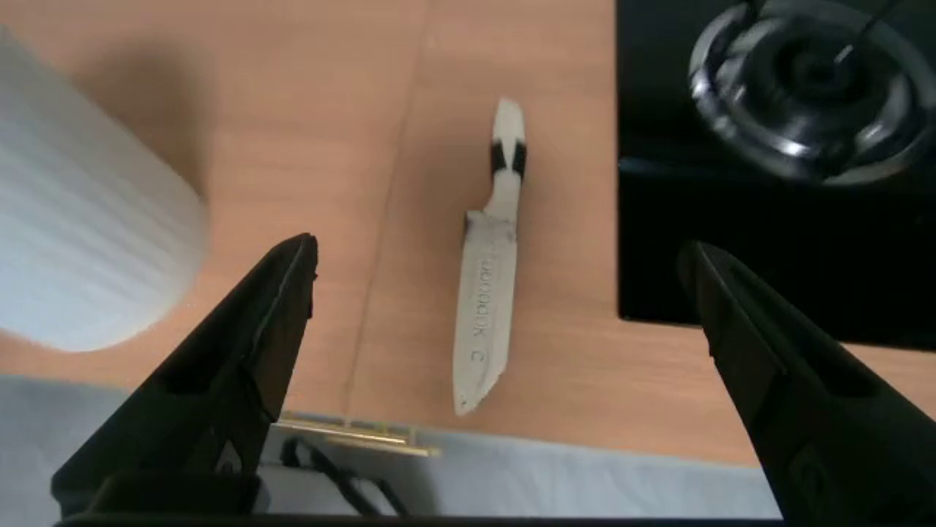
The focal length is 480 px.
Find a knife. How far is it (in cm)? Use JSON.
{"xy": [492, 286], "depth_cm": 38.5}
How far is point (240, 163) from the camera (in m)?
0.455
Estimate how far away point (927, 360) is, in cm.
37.2
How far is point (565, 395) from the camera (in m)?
0.363
